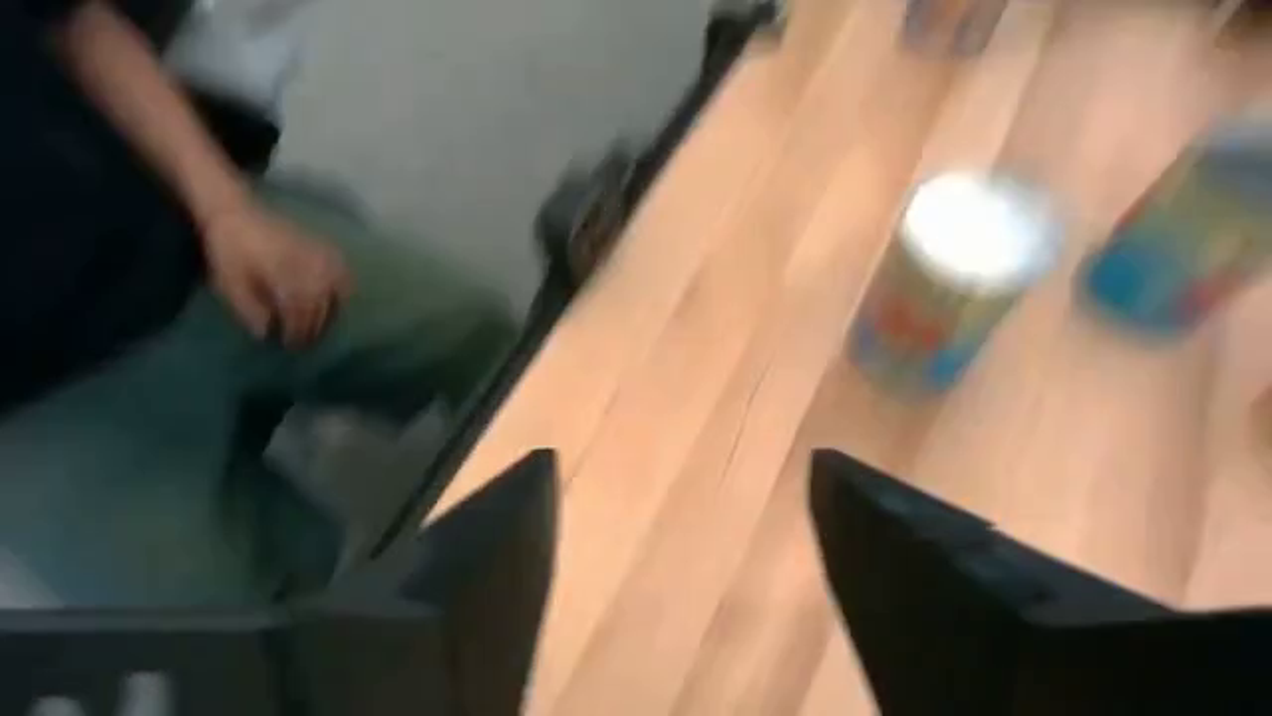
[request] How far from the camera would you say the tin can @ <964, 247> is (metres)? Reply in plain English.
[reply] Depth: 0.275m.
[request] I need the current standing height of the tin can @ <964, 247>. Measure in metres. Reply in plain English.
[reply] It stands 0.095m high.
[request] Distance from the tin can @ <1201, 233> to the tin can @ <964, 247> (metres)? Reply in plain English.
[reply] Roughly 0.125m.
